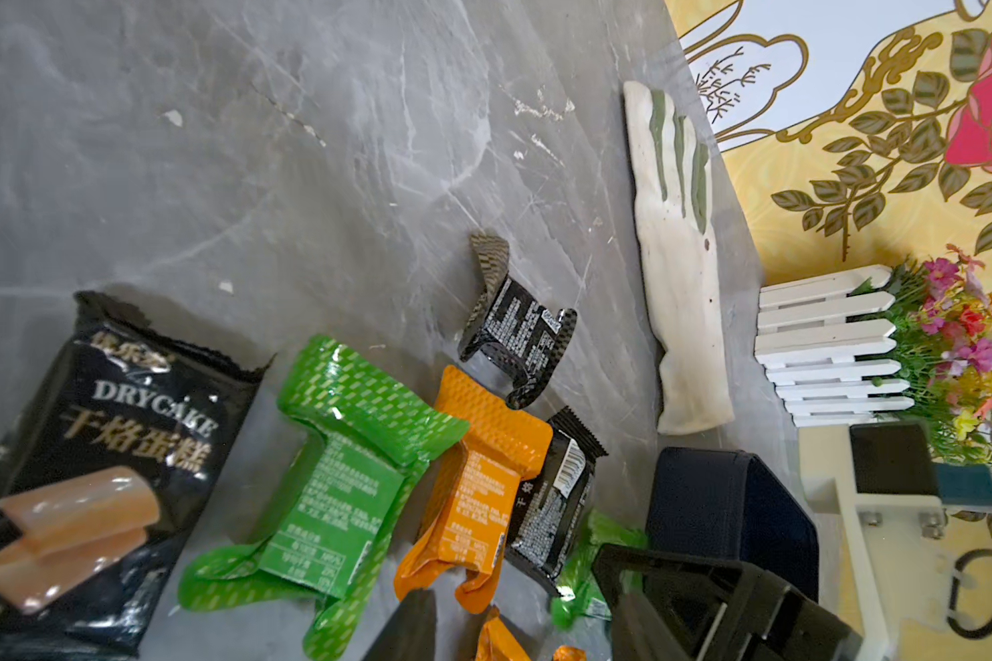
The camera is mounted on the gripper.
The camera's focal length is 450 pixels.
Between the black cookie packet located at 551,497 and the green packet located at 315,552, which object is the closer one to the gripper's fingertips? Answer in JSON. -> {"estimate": "green packet"}
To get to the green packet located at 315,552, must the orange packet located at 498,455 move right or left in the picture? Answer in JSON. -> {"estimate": "left"}
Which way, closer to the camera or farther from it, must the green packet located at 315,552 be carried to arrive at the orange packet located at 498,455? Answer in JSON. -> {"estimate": "farther"}
